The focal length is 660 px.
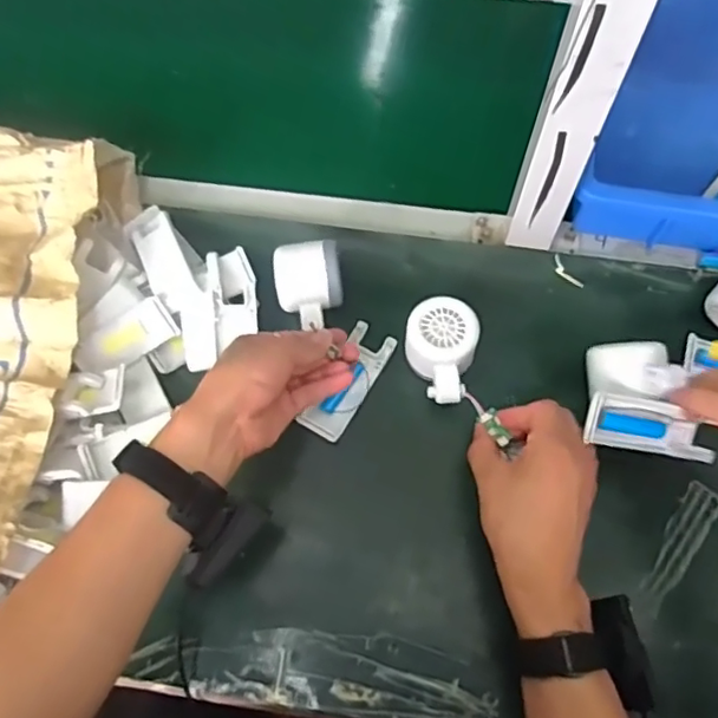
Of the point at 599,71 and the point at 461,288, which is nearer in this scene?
the point at 599,71

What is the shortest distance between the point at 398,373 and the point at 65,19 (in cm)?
53.5

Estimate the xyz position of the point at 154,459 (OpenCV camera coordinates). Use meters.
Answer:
(-0.134, 0.066, 0.429)

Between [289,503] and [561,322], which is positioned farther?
[561,322]

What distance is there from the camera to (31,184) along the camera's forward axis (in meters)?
0.581

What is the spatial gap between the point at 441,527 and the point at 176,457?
22.3cm

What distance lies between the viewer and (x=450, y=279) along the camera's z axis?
23.97 inches

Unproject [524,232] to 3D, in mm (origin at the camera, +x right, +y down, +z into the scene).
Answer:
(147, -113, 582)

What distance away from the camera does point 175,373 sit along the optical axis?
0.578 meters

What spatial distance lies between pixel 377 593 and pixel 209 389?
0.204m

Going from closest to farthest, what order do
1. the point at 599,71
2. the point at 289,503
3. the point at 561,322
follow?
the point at 599,71 < the point at 289,503 < the point at 561,322

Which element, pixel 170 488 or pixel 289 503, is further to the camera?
pixel 289 503

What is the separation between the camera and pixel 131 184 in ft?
2.085

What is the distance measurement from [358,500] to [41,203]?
37.8 cm

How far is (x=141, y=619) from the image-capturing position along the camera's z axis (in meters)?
0.405

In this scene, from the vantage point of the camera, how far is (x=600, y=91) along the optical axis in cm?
42.8

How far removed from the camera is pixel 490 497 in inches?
18.11

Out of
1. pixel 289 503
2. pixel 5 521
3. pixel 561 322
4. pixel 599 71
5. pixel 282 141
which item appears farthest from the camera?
pixel 282 141

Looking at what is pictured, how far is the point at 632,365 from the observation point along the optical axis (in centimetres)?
50.5

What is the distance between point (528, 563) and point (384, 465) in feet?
0.503

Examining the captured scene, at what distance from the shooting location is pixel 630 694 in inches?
16.70

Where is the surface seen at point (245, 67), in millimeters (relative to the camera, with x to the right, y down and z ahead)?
(-144, -369, 831)

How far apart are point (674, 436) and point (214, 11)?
27.70 inches
